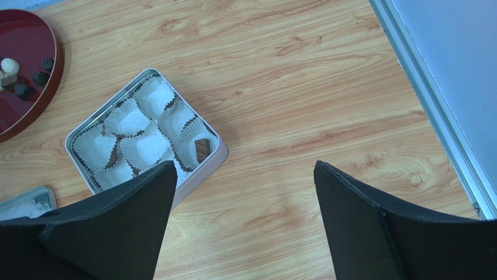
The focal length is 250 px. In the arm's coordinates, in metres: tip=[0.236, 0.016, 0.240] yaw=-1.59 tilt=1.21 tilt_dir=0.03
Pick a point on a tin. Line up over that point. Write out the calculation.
Tin: at (220, 157)
Where the gripper would land: (266, 200)
Error right in the image ≈ -0.063 m
Error up in the image ≈ 0.059 m
Image right, in the arm's axes = (cos(yaw), sin(yaw)) = (cos(-1.59), sin(-1.59)) = (-0.019, -1.000)
Image up, in the arm's axes = (-sin(yaw), cos(yaw)) = (1.000, -0.019)
Move = error right · image right + error up · image up = -0.063 · (-0.019, -1.000) + 0.059 · (1.000, -0.019) = (0.060, 0.062) m
New position = tip + move = (0.236, 0.016) + (0.060, 0.062) = (0.296, 0.078) m
Distance to move = √(0.060² + 0.062²) = 0.086 m
Lined up to begin with (within 0.02 m)? 0.086 ≥ 0.02, so no
